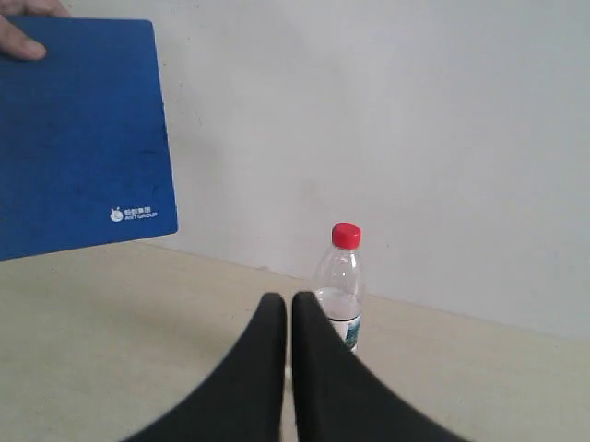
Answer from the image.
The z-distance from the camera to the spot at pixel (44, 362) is 58.4 centimeters.
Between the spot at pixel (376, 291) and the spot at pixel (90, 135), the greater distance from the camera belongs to the spot at pixel (376, 291).
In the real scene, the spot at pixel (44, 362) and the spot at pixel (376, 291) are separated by 49.7 centimeters, point to point.
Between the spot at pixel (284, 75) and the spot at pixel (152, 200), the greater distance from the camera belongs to the spot at pixel (284, 75).
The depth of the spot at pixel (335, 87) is 65.4 centimeters.
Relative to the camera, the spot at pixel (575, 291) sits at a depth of 67.4 centimeters.
